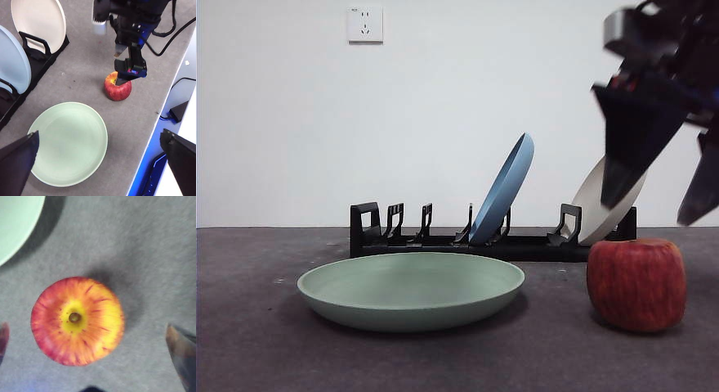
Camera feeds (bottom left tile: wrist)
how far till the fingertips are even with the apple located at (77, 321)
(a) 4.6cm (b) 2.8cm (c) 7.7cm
b
